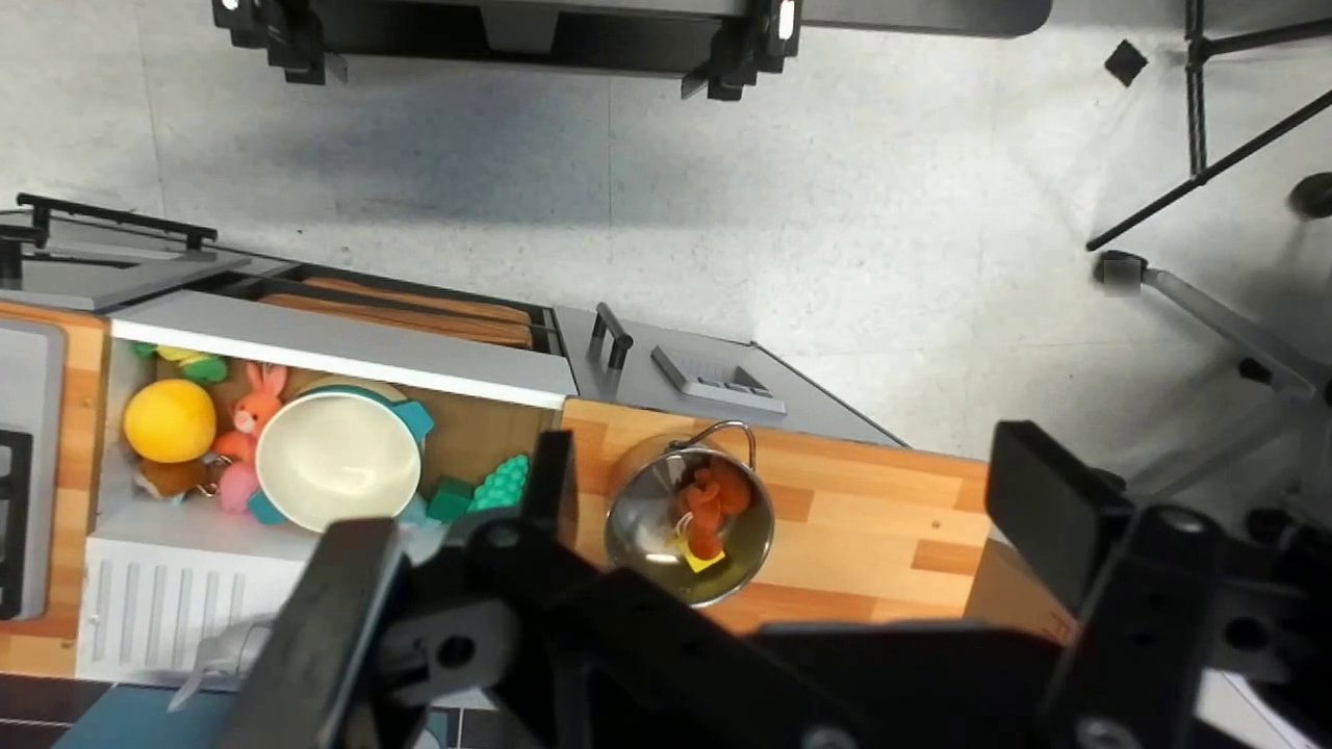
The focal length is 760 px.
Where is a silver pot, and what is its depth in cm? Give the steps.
Location: (636, 526)
Endpoints: (660, 454), (727, 597)
Apparent span = √((727 - 660)² + (597 - 454)²) = 158 px
Real span ≈ 12.5 cm
Depth = focal length · real span / apparent span = 760 · 12.5 / 158 = 60.1 cm
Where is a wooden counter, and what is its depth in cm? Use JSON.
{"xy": [865, 521], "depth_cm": 66.7}
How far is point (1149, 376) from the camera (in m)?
1.347
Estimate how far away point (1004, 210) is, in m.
1.226
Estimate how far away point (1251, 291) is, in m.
1.345
